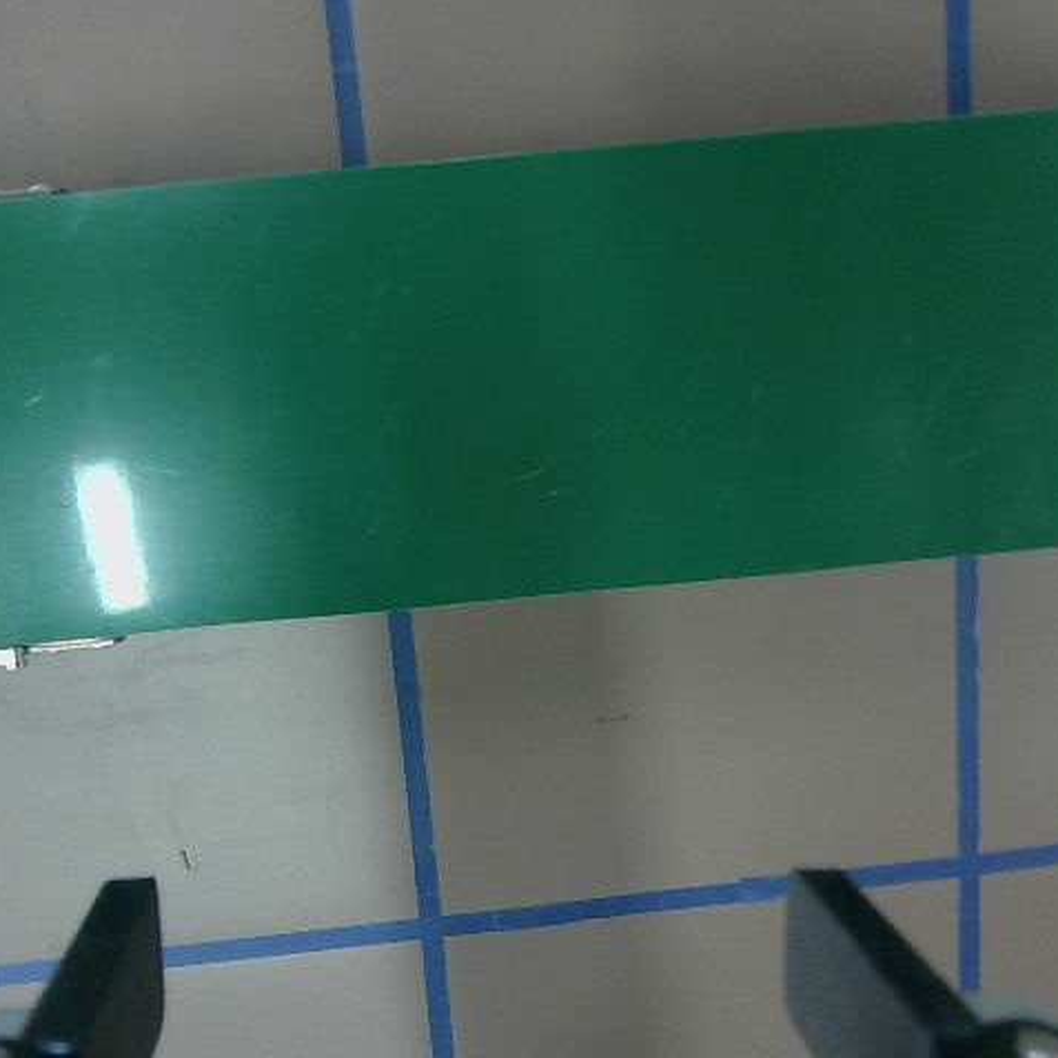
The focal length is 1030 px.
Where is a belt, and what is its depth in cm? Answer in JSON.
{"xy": [402, 391], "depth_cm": 35.1}
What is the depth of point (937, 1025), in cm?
10.8
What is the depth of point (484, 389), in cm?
35.1
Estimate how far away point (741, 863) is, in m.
0.453
